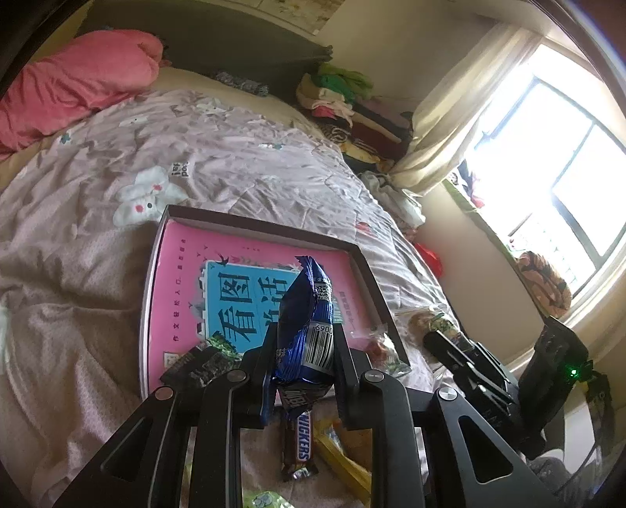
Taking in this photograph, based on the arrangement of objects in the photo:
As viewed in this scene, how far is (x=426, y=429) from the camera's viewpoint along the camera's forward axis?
60 mm

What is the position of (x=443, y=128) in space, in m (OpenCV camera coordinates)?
(0.993, -1.025, 1.354)

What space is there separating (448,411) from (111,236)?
298 millimetres

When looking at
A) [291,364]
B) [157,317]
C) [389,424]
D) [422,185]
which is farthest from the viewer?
[422,185]

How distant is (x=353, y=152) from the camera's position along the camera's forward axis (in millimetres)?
1592

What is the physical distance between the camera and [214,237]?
11.46 inches

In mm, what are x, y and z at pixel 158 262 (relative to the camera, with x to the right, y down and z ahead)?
(-160, -6, 224)

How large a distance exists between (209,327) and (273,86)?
192.1 centimetres

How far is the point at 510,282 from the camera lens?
1198mm

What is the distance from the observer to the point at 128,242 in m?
0.21

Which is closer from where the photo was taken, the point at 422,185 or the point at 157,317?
the point at 157,317

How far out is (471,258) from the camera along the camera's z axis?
1.44m

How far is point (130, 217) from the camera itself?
9.06 inches

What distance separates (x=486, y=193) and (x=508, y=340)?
1.40 m

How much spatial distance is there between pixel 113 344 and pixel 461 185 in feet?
7.46

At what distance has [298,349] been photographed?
8.6 cm

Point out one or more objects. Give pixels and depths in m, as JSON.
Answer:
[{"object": "blue packet", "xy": [307, 313], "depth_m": 0.096}]

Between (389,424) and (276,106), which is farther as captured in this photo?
(276,106)
